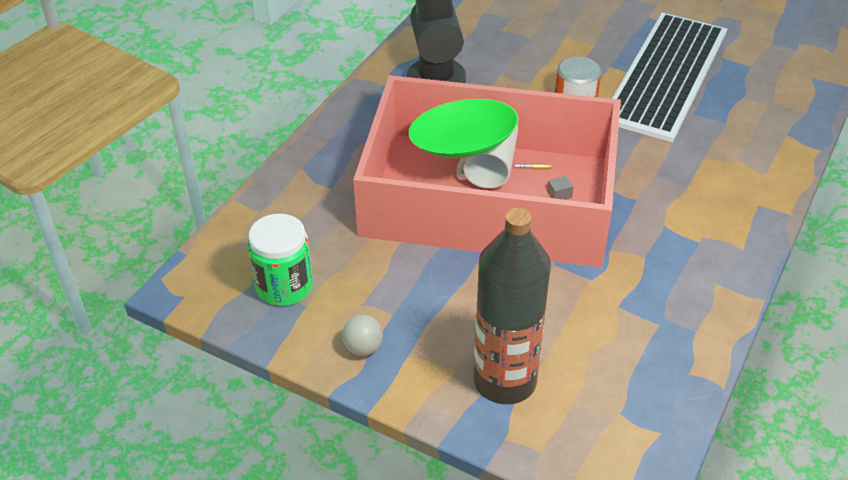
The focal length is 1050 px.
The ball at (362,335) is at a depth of 1.43 metres.
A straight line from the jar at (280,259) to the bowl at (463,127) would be 0.40 metres long.
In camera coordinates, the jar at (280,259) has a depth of 1.47 metres.
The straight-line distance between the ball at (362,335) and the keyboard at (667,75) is 0.82 metres.
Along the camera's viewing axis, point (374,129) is 1.63 metres out.
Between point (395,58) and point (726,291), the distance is 0.77 metres.
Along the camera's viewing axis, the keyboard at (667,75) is 1.90 metres out.
